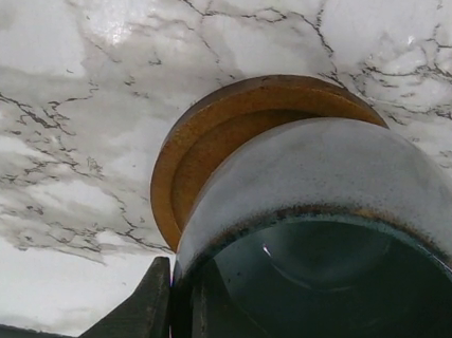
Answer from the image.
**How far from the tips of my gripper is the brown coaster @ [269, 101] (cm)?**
6.8 centimetres

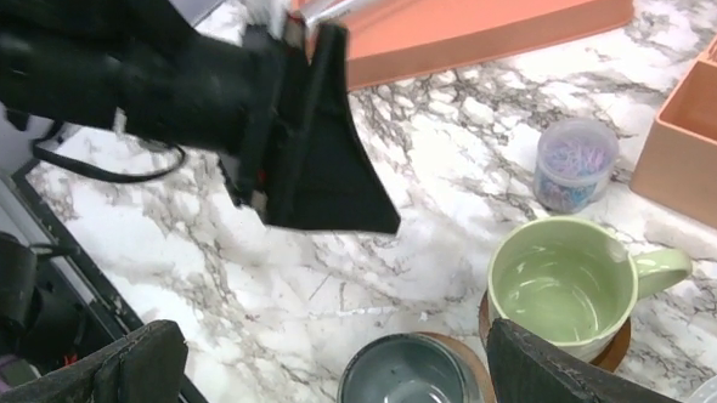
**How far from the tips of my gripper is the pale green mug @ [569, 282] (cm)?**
29.6 centimetres

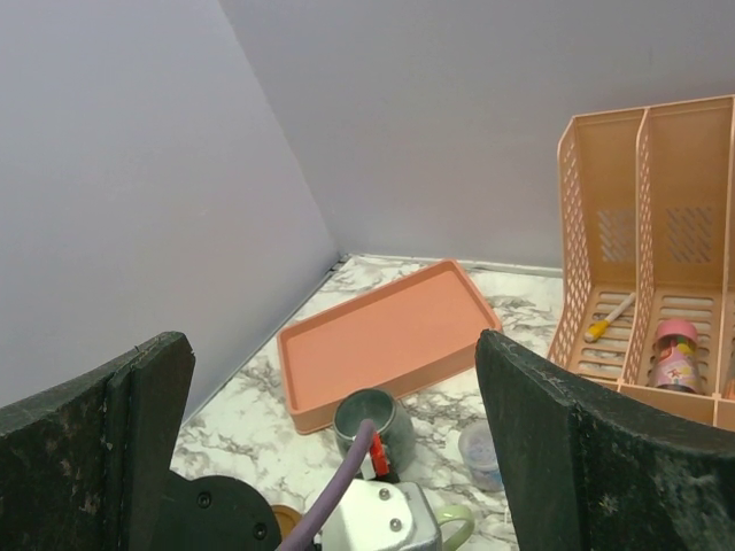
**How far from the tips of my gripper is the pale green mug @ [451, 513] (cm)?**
39.3 centimetres

